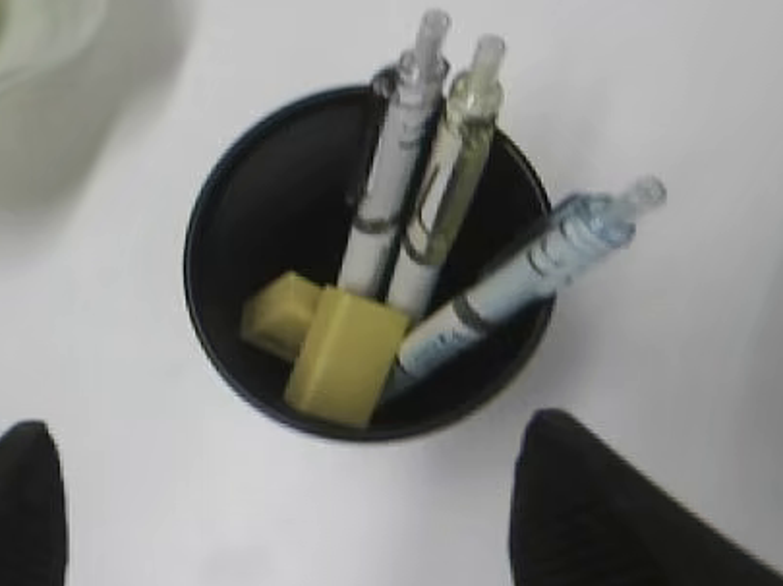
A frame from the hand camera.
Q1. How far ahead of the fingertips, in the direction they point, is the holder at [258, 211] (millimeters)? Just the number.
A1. 132

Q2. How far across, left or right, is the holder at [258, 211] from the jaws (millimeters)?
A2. left: 6

